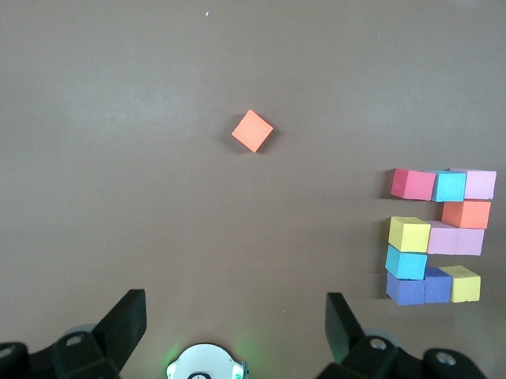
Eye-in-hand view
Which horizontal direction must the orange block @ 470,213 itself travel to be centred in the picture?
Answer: left
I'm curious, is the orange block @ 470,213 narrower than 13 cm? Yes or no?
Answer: Yes.
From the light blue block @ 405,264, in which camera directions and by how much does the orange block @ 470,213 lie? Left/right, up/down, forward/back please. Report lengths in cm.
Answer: right: 12.8 / up: 11.4 / back: 2.2
